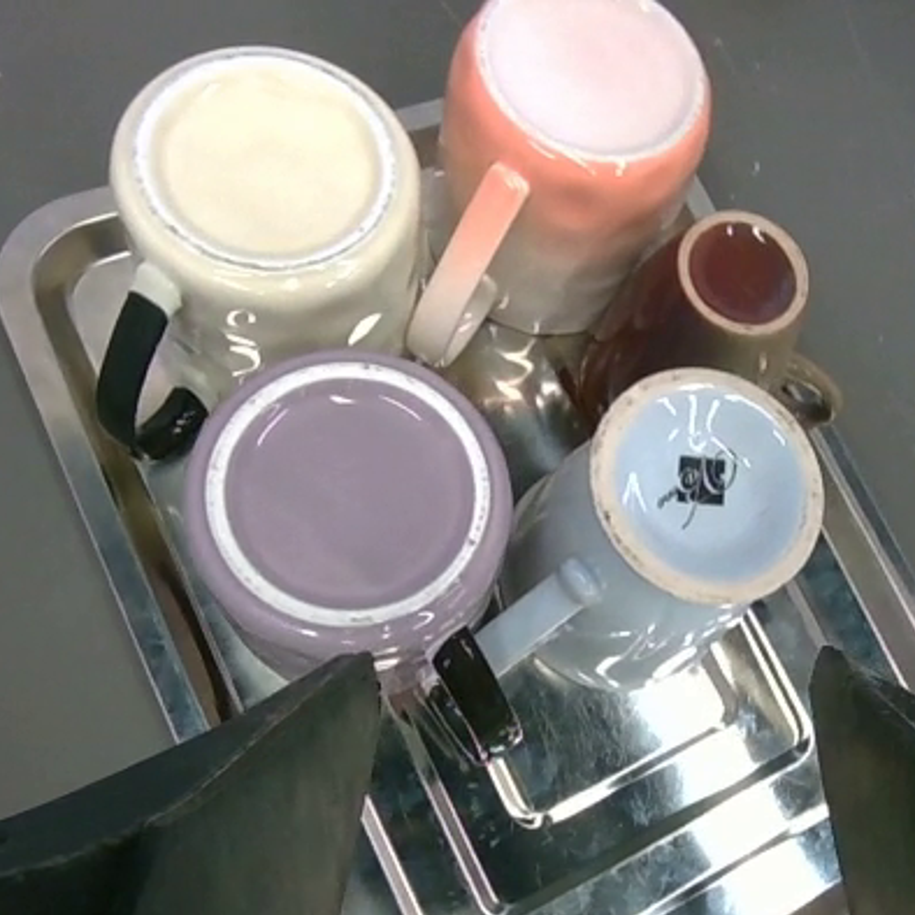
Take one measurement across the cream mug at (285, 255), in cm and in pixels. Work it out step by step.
Real span ≈ 7.6 cm
Edge pixels: (133, 247), (419, 263)
Apparent span = sqrt((419 - 133)^2 + (263 - 247)^2) = 286 px
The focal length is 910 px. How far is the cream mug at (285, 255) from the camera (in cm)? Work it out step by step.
Distance from the camera = focal length * real span / apparent span = 910 * 7.6 / 286 = 24.2 cm
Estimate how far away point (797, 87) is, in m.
0.407
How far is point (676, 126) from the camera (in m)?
0.275
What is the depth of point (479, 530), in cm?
23.2
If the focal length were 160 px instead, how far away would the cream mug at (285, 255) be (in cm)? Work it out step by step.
Distance from the camera = focal length * real span / apparent span = 160 * 7.6 / 286 = 4.3 cm
